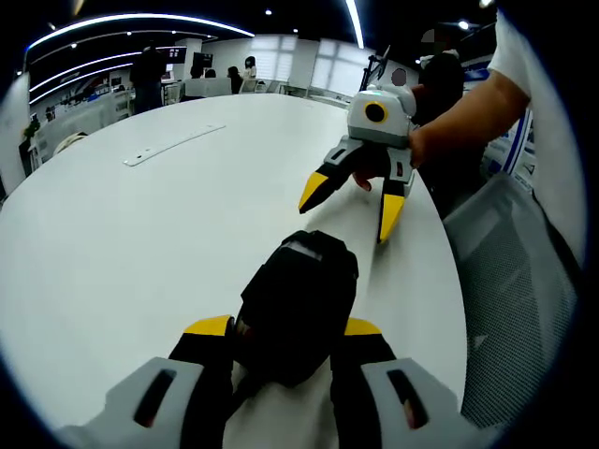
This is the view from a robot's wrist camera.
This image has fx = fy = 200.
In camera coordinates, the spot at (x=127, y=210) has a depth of 18.4 cm.
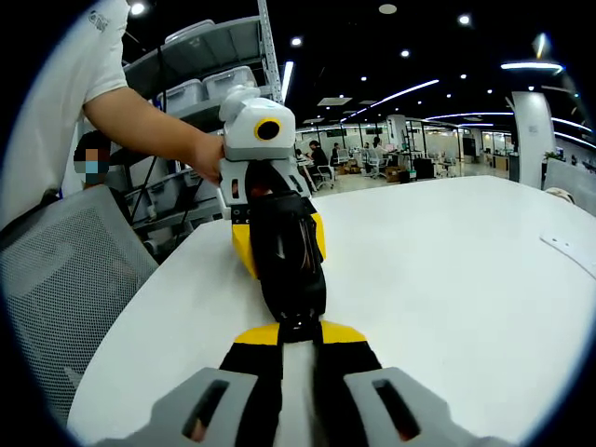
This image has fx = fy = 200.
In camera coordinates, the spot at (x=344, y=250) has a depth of 22.6 cm.
